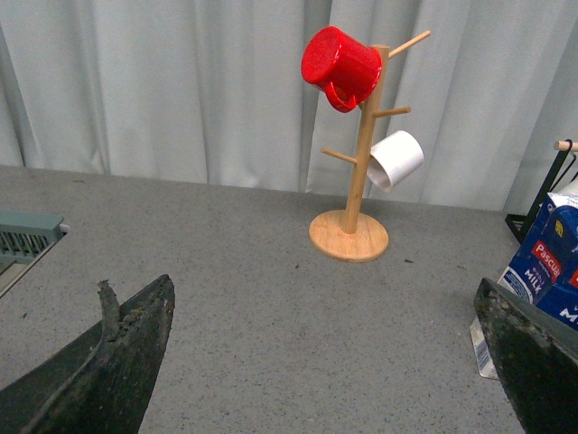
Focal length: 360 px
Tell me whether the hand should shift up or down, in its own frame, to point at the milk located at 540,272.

down

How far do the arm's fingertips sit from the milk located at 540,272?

0.334 metres

